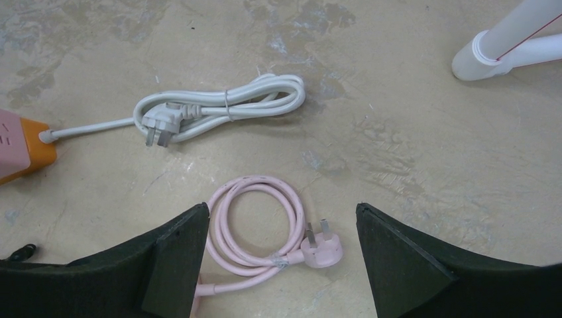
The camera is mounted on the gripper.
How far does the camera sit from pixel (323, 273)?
27.9 centimetres.

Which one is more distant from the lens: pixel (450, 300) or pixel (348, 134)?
Pixel (348, 134).

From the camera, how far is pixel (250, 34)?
31.8 centimetres.

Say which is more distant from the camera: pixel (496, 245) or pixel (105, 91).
Pixel (105, 91).

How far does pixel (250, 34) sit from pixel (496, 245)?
33.1 centimetres.

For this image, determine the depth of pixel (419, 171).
28.7 centimetres.

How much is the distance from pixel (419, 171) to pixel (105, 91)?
35.0 centimetres.

